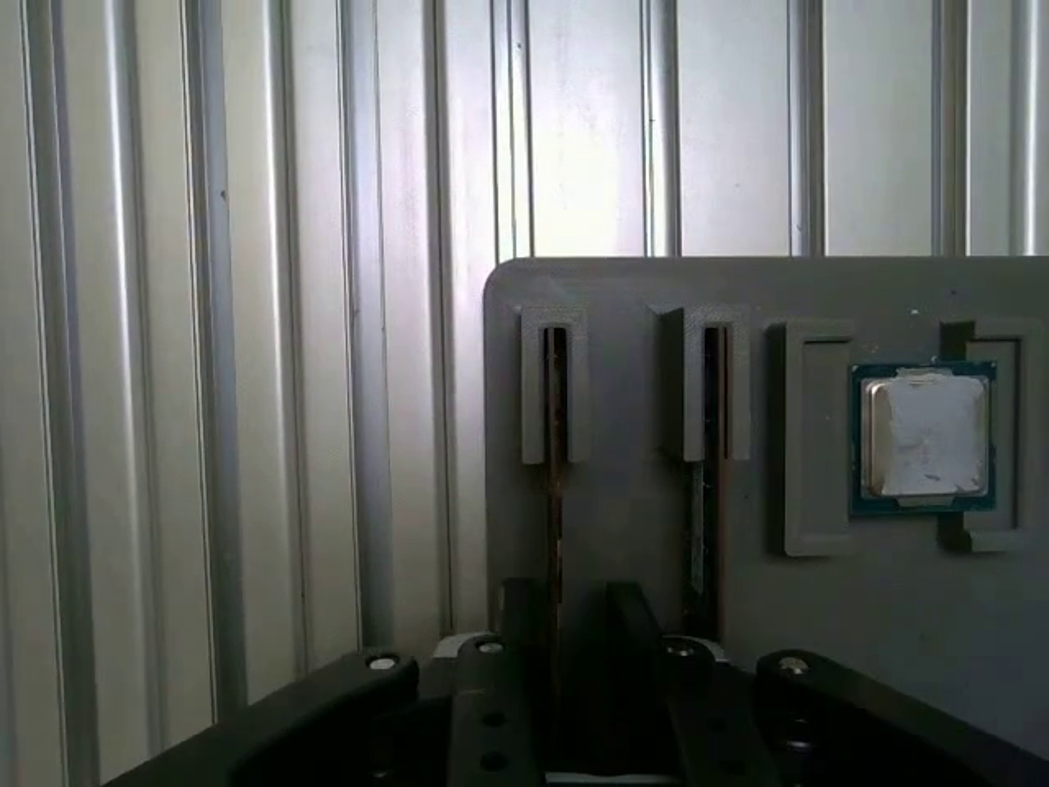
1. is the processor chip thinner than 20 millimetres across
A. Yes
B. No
B. No
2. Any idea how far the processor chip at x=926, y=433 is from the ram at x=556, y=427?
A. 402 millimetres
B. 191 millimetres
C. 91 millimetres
C. 91 millimetres
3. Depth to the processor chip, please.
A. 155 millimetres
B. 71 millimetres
A. 155 millimetres
